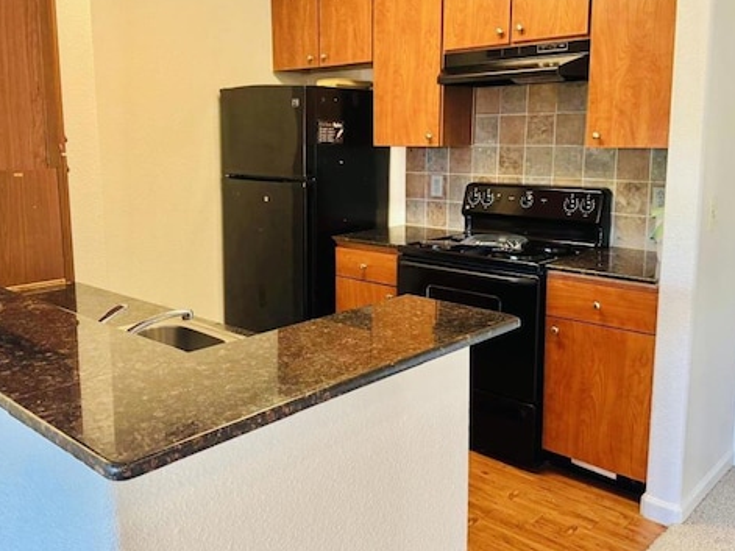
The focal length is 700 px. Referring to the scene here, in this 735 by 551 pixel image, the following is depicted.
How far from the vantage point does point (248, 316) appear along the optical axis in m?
3.80

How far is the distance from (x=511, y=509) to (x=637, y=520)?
45 cm

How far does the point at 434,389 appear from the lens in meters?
1.34

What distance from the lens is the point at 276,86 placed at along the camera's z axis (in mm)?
3403

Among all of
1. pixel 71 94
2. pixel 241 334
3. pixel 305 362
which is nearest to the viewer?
pixel 305 362

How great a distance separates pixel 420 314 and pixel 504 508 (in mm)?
1587

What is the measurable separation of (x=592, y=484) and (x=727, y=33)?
1778mm

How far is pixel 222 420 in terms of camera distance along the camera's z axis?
92 cm

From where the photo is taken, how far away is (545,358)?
290 centimetres

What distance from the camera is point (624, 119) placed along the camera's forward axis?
2684 millimetres

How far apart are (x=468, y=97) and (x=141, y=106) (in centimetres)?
162

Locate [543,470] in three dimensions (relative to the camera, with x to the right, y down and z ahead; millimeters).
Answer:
(739, 817, 3017)

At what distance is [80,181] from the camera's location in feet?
8.51

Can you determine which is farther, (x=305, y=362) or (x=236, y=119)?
(x=236, y=119)

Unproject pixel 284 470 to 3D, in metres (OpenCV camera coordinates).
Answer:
(-0.13, 0.30, 1.08)

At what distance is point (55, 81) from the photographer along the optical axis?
188 centimetres

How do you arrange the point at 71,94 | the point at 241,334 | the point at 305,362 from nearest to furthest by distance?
the point at 305,362, the point at 241,334, the point at 71,94

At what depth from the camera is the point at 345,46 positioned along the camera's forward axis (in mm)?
3558

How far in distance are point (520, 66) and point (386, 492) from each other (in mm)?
2113

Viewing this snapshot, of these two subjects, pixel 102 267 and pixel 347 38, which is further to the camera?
pixel 347 38

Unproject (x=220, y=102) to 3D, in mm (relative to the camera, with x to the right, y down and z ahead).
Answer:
(-795, -939, 3719)

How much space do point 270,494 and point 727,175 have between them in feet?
7.38

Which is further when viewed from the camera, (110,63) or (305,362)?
(110,63)
